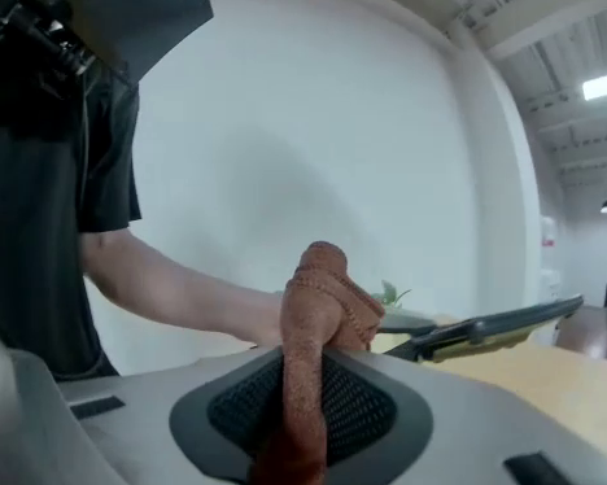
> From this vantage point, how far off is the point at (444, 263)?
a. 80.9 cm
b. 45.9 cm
a. 80.9 cm
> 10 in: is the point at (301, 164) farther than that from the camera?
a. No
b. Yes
b. Yes
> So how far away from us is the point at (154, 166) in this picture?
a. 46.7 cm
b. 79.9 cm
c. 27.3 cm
a. 46.7 cm
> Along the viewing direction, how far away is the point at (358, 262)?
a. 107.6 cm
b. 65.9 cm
b. 65.9 cm
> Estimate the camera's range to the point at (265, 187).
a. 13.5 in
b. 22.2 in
b. 22.2 in
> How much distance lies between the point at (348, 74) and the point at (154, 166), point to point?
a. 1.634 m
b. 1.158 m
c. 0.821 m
c. 0.821 m
